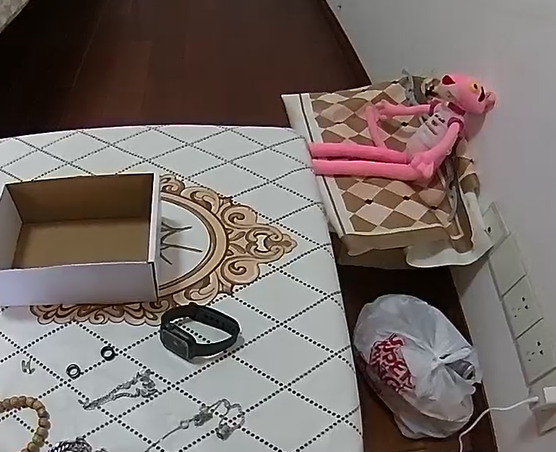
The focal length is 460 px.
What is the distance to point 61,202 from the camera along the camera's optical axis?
0.49 metres

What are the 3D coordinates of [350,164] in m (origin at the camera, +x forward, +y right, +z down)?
(0.960, 0.151, -0.131)

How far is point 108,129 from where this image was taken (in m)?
0.62

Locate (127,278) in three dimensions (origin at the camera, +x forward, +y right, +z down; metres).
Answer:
(0.419, -0.142, 0.046)

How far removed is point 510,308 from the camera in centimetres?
78.0

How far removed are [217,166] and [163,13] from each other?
1.59 metres

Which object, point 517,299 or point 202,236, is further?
point 517,299

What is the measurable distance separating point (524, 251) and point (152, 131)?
2.141 feet

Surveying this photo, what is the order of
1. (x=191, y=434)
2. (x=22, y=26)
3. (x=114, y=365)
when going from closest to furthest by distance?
(x=191, y=434) < (x=114, y=365) < (x=22, y=26)

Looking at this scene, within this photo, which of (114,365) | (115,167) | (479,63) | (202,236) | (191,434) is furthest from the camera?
(479,63)

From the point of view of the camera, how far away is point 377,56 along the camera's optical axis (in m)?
1.45

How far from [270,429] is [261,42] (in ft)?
5.42

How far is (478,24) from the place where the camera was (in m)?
0.87

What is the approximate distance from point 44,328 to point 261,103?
1.18m

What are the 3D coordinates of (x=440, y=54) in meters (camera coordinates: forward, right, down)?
(1.045, 0.397, -0.441)

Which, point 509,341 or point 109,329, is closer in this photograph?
point 109,329

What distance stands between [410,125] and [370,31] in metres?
0.61

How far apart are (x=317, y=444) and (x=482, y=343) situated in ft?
2.03

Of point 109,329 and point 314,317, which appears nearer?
point 109,329

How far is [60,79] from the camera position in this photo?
1.47 metres

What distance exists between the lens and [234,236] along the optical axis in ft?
1.73

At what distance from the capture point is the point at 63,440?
13.84 inches

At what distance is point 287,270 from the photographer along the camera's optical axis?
19.94 inches
